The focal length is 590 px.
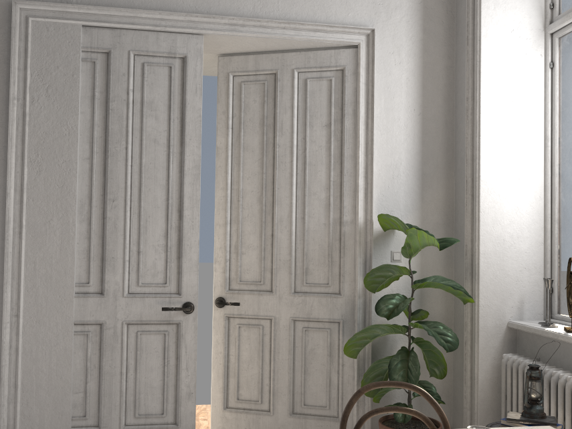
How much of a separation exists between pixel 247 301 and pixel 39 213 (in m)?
1.52

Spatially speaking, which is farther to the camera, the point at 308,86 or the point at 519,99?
the point at 308,86

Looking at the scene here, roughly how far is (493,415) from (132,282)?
98.3 inches

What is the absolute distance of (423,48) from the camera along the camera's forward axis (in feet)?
14.0

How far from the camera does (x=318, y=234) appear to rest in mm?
4194

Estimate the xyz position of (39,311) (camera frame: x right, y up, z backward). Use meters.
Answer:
(-1.56, -0.61, -3.73)

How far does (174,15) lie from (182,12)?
0.07m

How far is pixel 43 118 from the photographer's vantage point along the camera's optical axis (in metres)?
3.79

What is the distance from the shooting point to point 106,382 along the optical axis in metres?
3.80

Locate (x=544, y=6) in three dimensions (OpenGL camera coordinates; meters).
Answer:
(1.73, 1.39, -4.02)

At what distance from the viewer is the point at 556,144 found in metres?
3.90

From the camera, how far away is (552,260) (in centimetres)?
389

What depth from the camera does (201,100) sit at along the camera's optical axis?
3.99m

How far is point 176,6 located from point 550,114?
2.58 m

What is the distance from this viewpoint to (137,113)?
3933 millimetres

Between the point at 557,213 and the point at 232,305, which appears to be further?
the point at 232,305

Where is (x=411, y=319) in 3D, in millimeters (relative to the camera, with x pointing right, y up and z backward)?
(842, -708, -3988)

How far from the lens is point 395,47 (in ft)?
13.8

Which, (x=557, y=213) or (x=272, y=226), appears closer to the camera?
(x=557, y=213)

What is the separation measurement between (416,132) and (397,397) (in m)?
1.86

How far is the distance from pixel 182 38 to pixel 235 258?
1571 mm
